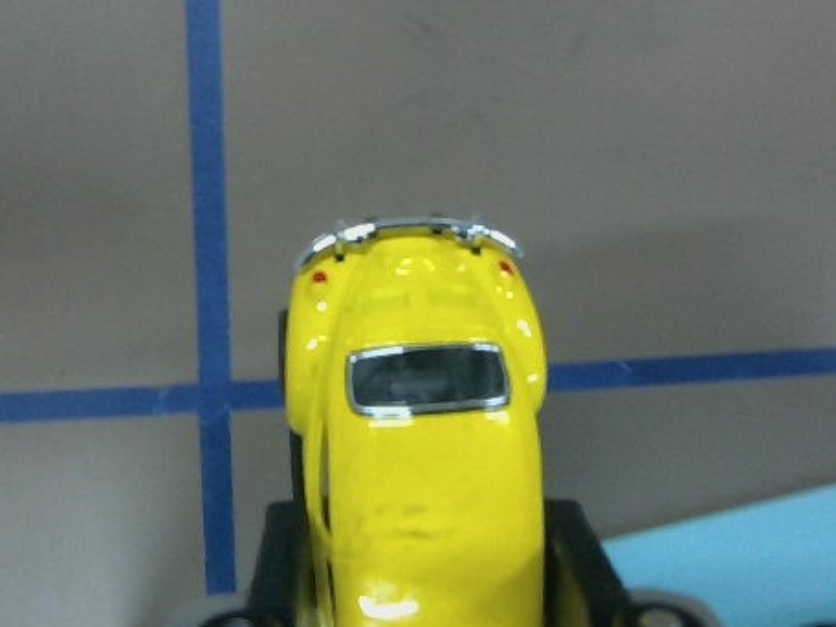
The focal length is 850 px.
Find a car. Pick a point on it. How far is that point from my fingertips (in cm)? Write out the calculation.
Where the fingertips would meet: at (422, 550), depth ≈ 16.0 cm
Car: at (415, 367), depth ≈ 14.6 cm
Forward = object depth - fingertip depth = 14.6 - 16.0 = -1.4 cm
Right of the fingertips ≈ -0.2 cm
Down from the fingertips ≈ -3.6 cm
Straight-line distance = √(forward² + right² + down²) = √((-1.4)² + (-0.2)² + (-3.6)²) = 3.9 cm
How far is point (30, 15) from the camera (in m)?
0.245
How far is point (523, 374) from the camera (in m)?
0.149
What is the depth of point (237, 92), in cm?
25.5
